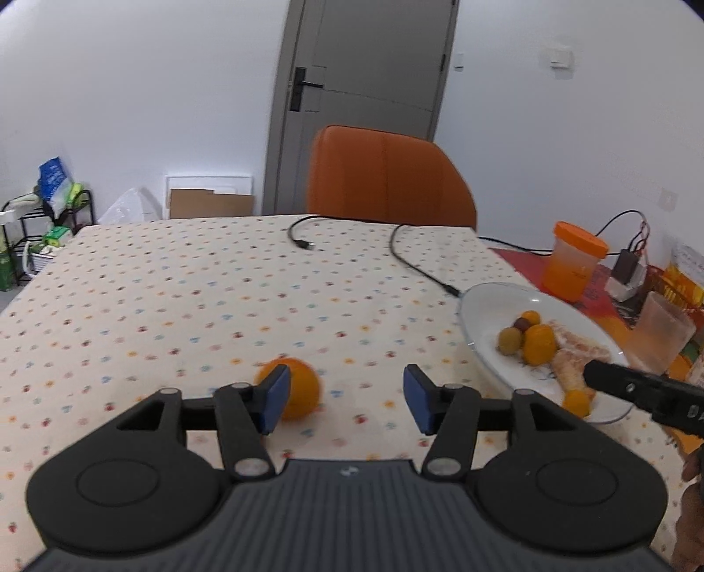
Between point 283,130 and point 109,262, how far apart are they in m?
1.400

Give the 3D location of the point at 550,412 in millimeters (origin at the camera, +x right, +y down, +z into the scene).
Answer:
(58, 34, 77)

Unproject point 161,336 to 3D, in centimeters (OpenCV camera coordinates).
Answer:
(-16.3, 3.6, 24.8)

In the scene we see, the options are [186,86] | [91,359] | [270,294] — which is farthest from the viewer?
[186,86]

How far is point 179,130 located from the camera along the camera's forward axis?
4.423 feet

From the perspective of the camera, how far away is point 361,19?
123.7 cm

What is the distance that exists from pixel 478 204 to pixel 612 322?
1.058 meters

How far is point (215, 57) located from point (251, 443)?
1.765 metres

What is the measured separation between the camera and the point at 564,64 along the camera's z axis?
2.415 feet

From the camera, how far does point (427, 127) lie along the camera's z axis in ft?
5.391

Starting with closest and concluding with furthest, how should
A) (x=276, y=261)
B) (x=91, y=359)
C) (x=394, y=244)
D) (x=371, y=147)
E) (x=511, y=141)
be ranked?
(x=91, y=359) < (x=276, y=261) < (x=394, y=244) < (x=371, y=147) < (x=511, y=141)

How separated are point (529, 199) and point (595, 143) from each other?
1.196ft

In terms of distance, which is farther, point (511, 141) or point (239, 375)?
point (511, 141)

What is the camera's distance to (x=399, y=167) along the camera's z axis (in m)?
0.728

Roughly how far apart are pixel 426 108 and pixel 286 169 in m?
0.848

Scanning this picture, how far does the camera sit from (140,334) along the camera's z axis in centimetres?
24.4

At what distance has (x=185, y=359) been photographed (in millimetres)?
233

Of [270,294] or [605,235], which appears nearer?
[270,294]

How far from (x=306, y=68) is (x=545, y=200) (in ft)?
4.122

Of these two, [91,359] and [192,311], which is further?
[192,311]

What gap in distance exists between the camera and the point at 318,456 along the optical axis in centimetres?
18.6

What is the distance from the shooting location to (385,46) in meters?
1.347

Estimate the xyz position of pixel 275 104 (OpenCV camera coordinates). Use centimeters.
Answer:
(-37.3, -94.3, 140.3)
